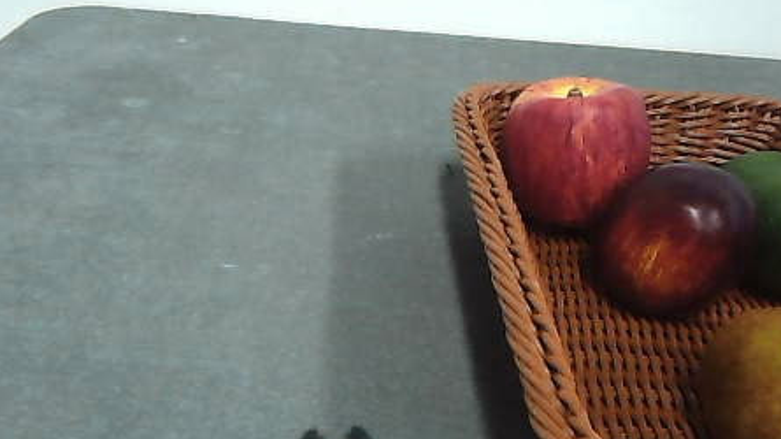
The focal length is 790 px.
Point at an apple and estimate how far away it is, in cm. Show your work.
Position in the image: (573, 150)
Edges: (576, 78), (576, 227)
Size in the image = 227 − 78 = 149 px
Actual size ≈ 7.1 cm
Distance = focal length × actual size ÷ size in the image = 790 × 7.1 ÷ 149 = 37.6 cm
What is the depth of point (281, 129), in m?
0.515
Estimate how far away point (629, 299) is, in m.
0.336
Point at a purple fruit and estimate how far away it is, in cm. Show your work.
Position in the image: (673, 236)
Edges: (673, 164), (673, 315)
Size in the image = 315 − 164 = 151 px
Actual size ≈ 6.3 cm
Distance = focal length × actual size ÷ size in the image = 790 × 6.3 ÷ 151 = 33.0 cm
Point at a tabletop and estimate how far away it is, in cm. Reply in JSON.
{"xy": [79, 332], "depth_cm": 32.8}
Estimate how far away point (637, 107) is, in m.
0.372
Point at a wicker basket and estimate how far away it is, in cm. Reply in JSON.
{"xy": [534, 348], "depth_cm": 23.8}
